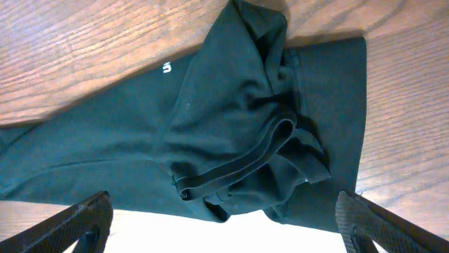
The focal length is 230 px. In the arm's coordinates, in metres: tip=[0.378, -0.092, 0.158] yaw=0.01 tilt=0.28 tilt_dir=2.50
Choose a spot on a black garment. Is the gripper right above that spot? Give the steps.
Black garment: at (220, 138)
Going straight down, the gripper lands at: (255, 122)
Offset right in the image: about -0.037 m
Offset up in the image: about -0.020 m
Image right, in the arm's axes = (cos(yaw), sin(yaw)) = (cos(0.01), sin(0.01)) = (1.000, 0.010)
Image up, in the arm's axes = (-sin(yaw), cos(yaw)) = (-0.010, 1.000)
Move = offset right * image right + offset up * image up = -0.037 * (1.000, 0.010) + (-0.020) * (-0.010, 1.000) = (-0.037, -0.020) m
Goal = tip + move = (0.378, -0.092) + (-0.037, -0.020) = (0.341, -0.112) m
Distance to move = sqrt((-0.037)^2 + (-0.020)^2) = 0.042 m
Lined up (within 0.02 m)? 0.042 >= 0.02, so no
